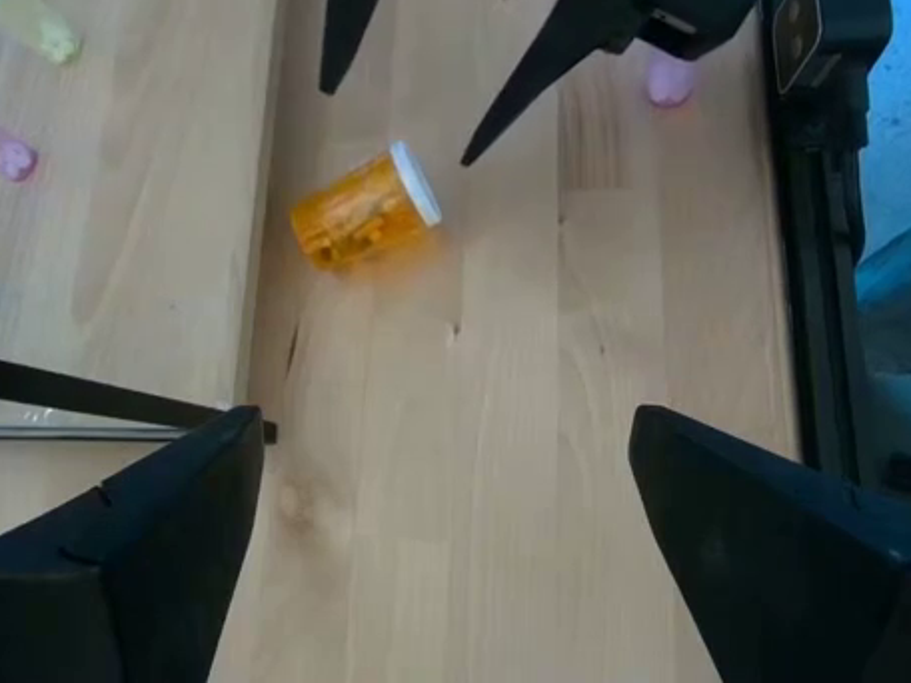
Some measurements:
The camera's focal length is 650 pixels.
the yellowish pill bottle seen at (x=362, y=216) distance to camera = 31.6 cm
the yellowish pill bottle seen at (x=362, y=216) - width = 4.1 cm
